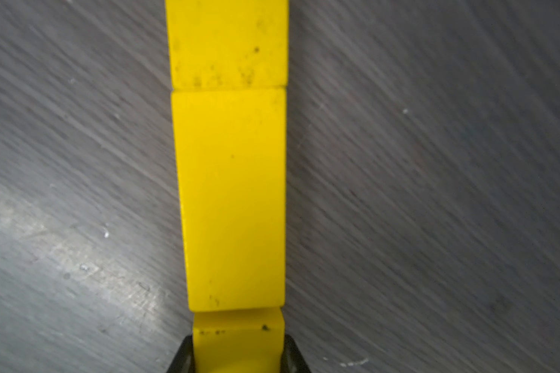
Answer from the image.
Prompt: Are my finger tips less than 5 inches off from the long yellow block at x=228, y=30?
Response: yes

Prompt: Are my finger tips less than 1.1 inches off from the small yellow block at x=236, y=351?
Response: yes

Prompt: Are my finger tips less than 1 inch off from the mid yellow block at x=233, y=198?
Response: no

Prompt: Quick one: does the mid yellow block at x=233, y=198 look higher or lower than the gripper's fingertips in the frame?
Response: higher

